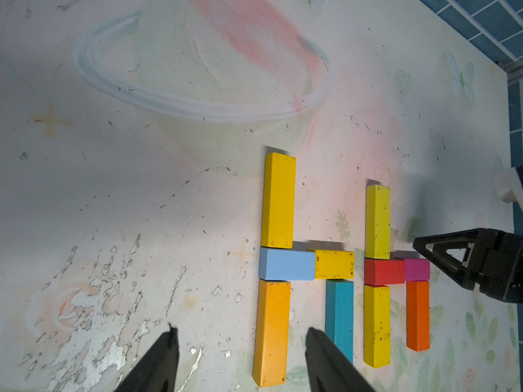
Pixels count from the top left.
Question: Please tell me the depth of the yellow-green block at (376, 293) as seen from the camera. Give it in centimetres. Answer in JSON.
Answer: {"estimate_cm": 27.2}

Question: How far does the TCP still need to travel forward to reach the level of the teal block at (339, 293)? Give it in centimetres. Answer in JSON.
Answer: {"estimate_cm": 11.8}

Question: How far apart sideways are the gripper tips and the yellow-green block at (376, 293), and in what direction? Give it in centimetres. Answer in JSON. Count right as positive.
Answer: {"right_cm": 16.5}

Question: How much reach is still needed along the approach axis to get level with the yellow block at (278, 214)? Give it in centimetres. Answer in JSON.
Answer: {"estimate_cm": 13.1}

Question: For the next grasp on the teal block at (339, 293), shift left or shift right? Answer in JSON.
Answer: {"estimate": "right"}

